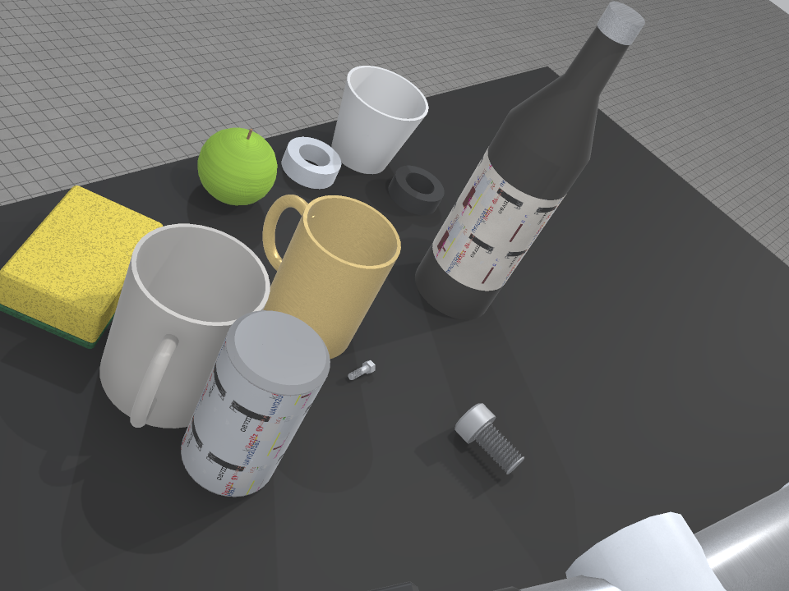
* **direct distance the sponge near (74, 267)–the bolt near (362, 370):** 9.1 in.
* **point (698, 139) vs the sponge near (74, 267) closest:** The sponge near (74, 267).
* **closer to camera (the bolt near (362, 370) vs the mug near (146, 327)):** The mug.
* **nearer of point (305, 56) and point (668, 493):** Point (668, 493).
* **camera distance difference point (322, 8) vs point (229, 99):** 19.9 in.
* **farther of point (407, 267) and point (370, 274):** Point (407, 267).
